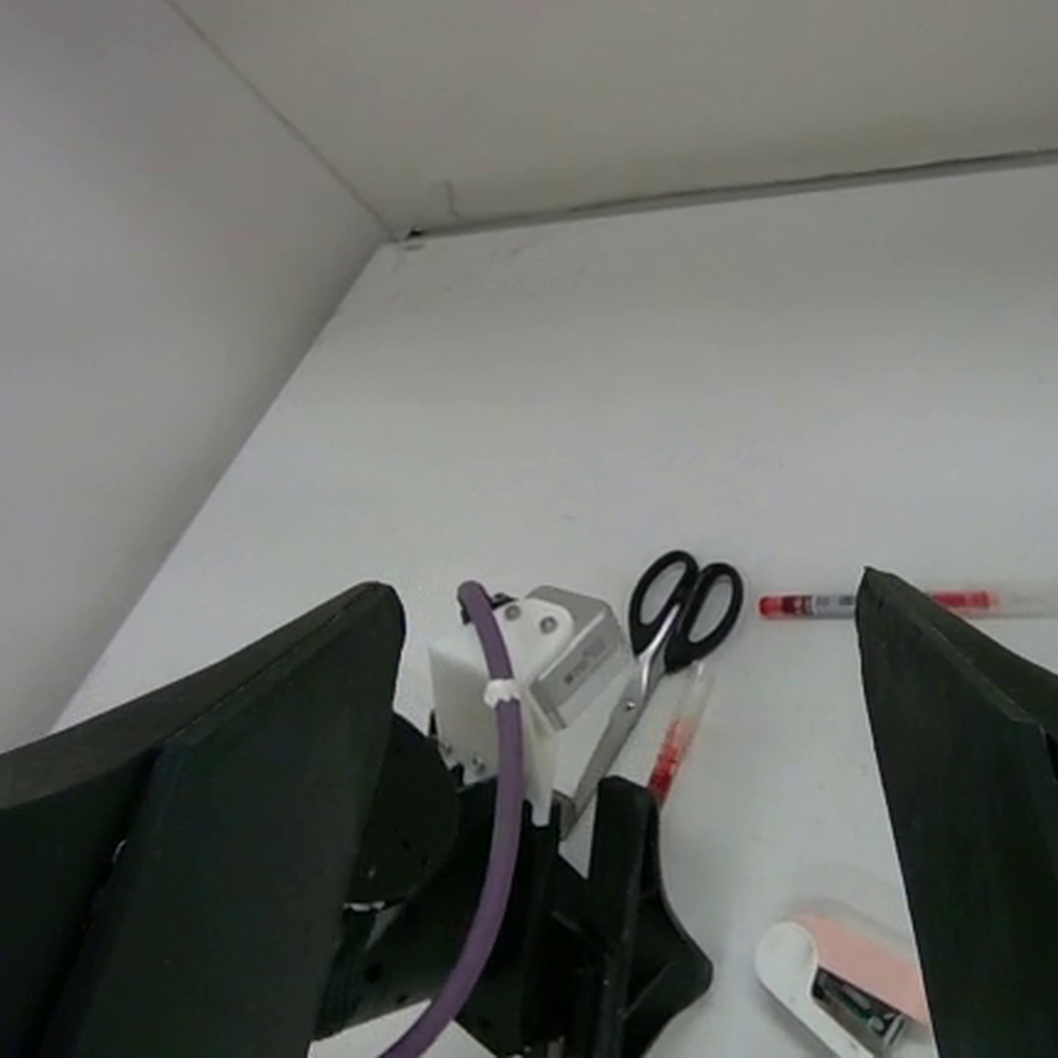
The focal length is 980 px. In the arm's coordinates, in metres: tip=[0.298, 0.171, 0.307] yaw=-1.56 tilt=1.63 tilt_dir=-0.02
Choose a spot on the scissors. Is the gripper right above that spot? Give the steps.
Scissors: at (665, 640)
Where the gripper would land: (1026, 1031)
Gap right in the image ≈ -0.130 m
Gap up in the image ≈ 0.192 m
Image right, in the arm's axes = (cos(yaw), sin(yaw)) = (cos(-1.56), sin(-1.56)) = (0.011, -1.000)
Image up, in the arm's axes = (-sin(yaw), cos(yaw)) = (1.000, 0.011)
Move = gap right * image right + gap up * image up = -0.130 * (0.011, -1.000) + 0.192 * (1.000, 0.011) = (0.191, 0.132) m
Target = tip + move = (0.298, 0.171) + (0.191, 0.132) = (0.489, 0.303) m
Distance to move = sqrt(0.191^2 + 0.132^2) = 0.232 m
Lined up (within 0.02 m)? 0.232 >= 0.02, so no
